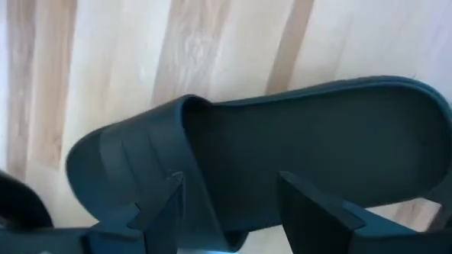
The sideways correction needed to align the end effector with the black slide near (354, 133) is 8.1 centimetres to the right.
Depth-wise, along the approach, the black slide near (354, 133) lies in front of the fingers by 5.1 centimetres.
